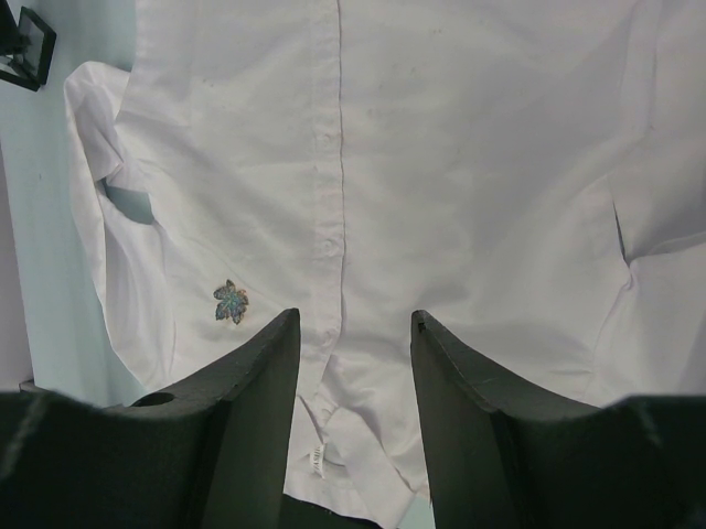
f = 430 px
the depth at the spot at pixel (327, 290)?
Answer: 14.2 in
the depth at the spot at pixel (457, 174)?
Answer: 11.4 in
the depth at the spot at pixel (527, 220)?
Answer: 10.1 in
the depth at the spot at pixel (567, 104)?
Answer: 9.6 in
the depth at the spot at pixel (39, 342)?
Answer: 25.7 in
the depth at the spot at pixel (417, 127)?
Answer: 11.9 in
